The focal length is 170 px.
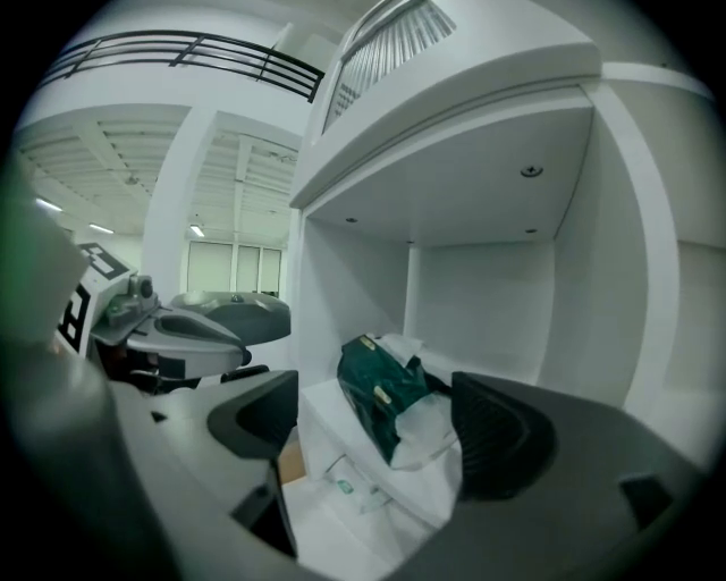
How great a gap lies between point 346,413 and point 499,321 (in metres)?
0.26

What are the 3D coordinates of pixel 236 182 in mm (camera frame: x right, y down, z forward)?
(-1767, -1458, 1753)

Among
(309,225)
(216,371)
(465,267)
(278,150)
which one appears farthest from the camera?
(278,150)

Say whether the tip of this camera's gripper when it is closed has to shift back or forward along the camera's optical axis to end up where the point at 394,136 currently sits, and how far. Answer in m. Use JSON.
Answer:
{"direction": "back", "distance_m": 0.019}

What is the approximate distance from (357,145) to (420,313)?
309 millimetres

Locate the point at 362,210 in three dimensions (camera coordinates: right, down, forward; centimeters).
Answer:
(-0.5, -8.7, 17.7)

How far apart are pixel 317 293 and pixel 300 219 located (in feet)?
0.34

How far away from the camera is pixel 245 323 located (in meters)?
0.46

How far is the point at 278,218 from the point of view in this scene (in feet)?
10.73

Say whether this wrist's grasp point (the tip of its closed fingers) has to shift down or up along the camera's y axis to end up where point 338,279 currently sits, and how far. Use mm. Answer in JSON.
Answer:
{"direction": "up", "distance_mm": 67}

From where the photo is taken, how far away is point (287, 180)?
208.7 cm

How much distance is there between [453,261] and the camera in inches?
11.43

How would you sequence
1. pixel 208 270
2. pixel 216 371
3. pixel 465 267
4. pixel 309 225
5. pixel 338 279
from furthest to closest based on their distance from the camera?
pixel 208 270
pixel 465 267
pixel 338 279
pixel 309 225
pixel 216 371

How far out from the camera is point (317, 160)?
0.15m

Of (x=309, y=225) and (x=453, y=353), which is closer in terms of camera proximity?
(x=309, y=225)

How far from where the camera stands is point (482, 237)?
0.22m

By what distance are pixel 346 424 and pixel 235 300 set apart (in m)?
0.50

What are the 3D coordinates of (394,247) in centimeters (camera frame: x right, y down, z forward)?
(5.1, -7.9, 31.5)

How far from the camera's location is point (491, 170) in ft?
0.27

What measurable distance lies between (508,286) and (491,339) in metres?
0.09

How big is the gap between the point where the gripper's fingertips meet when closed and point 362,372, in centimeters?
4.4

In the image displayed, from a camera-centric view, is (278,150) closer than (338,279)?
No

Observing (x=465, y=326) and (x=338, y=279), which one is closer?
(x=338, y=279)

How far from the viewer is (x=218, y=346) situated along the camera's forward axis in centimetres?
11.3

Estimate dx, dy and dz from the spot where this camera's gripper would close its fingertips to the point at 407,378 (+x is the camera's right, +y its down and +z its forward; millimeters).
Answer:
(38, 15, 15)

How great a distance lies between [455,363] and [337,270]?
0.27 metres

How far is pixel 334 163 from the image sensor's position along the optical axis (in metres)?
0.13
